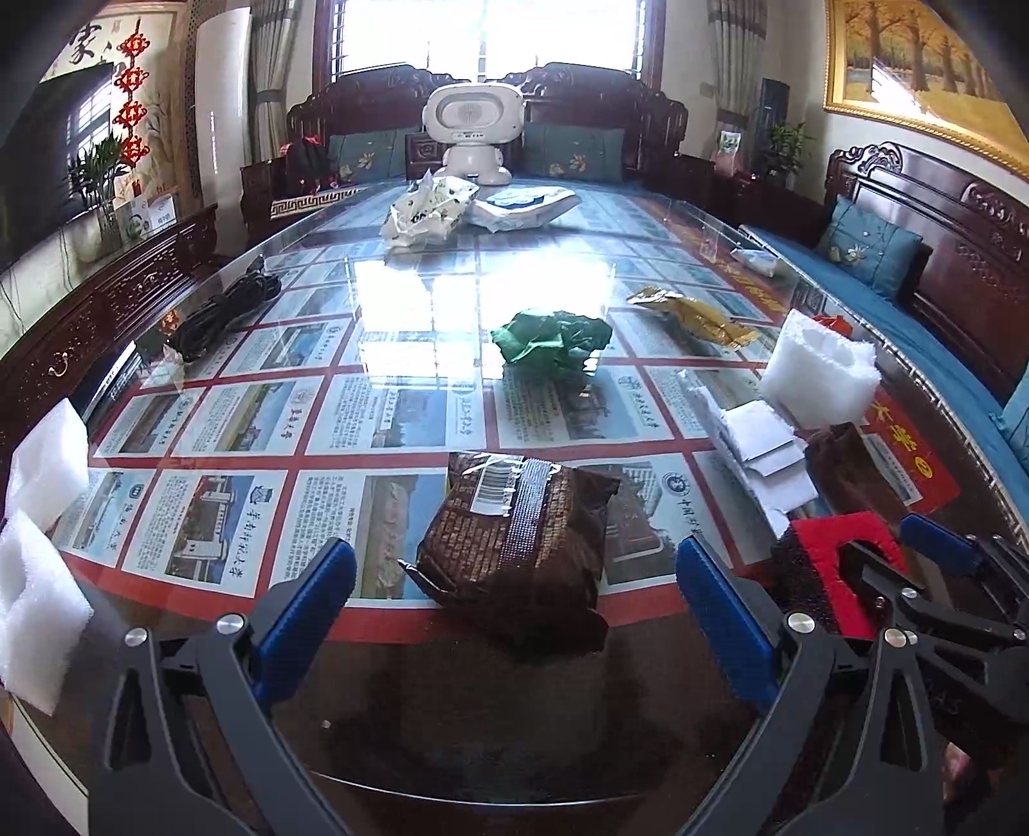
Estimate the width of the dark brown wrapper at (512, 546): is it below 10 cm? yes
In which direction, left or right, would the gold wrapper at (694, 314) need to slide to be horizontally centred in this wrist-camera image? left
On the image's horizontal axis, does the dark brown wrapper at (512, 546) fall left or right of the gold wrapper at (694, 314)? left
